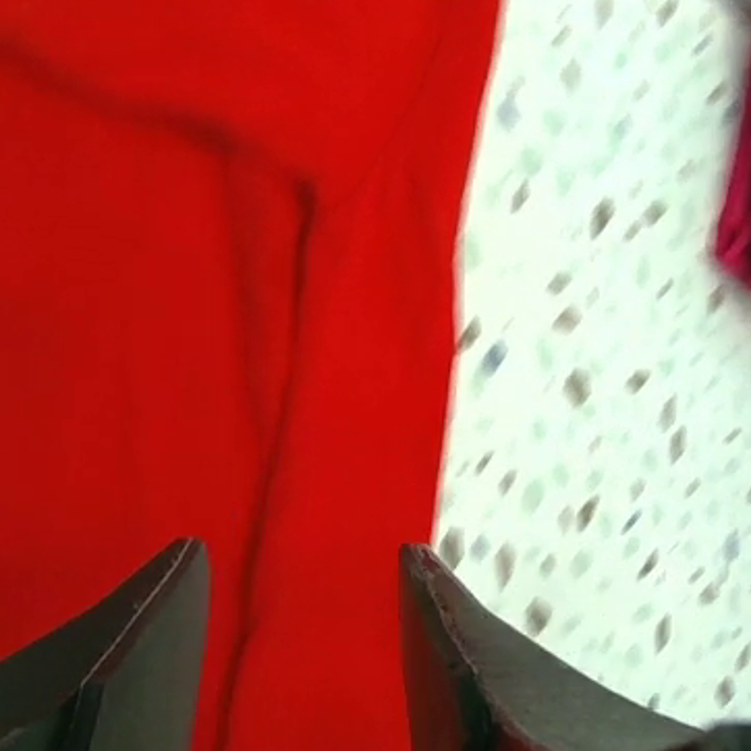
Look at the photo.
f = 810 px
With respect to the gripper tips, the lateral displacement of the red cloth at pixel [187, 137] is 4.7 centimetres left.
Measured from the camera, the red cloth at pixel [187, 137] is 29.1 centimetres away.
